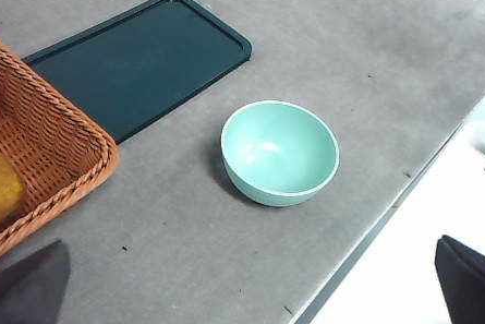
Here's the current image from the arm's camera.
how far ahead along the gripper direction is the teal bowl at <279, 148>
Around 39.8 centimeters to go.

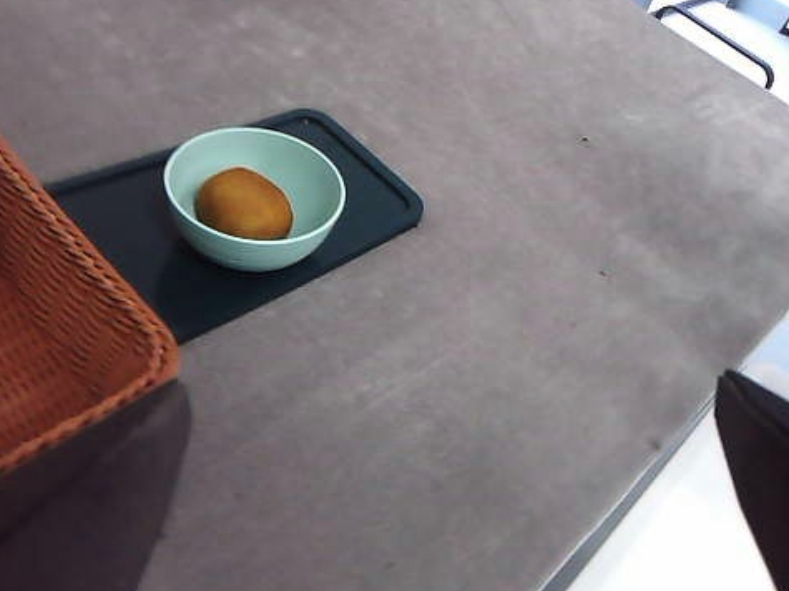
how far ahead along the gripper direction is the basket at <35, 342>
Around 28.0 centimeters to go.

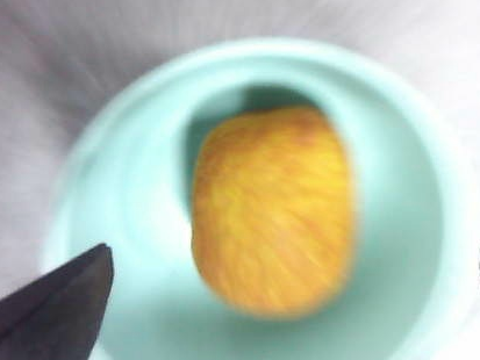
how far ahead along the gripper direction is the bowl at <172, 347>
Around 4.0 centimeters to go.

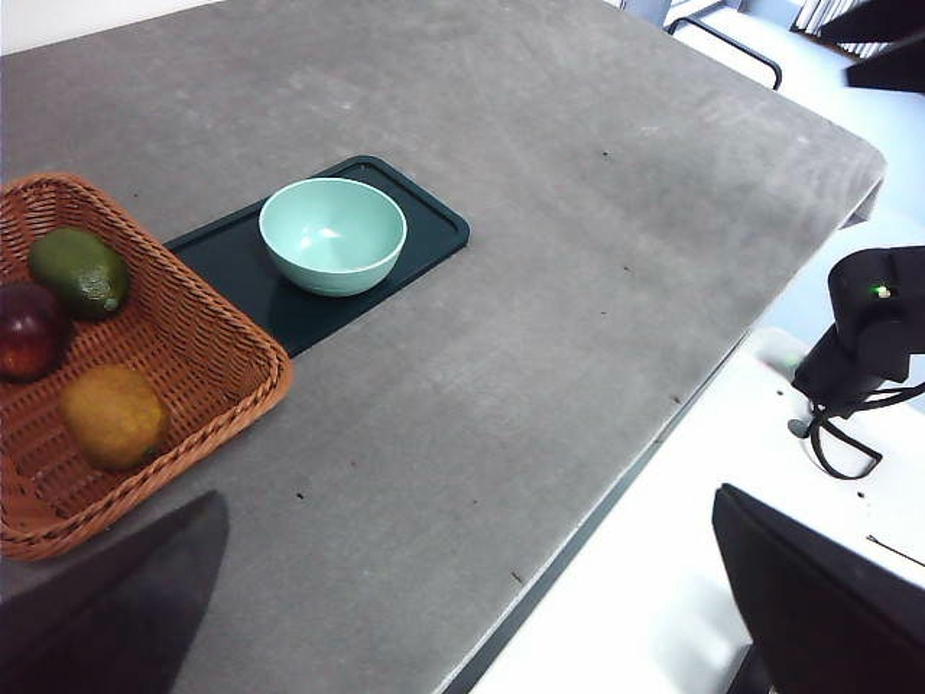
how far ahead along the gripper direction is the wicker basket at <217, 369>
Around 33.9 centimeters to go.

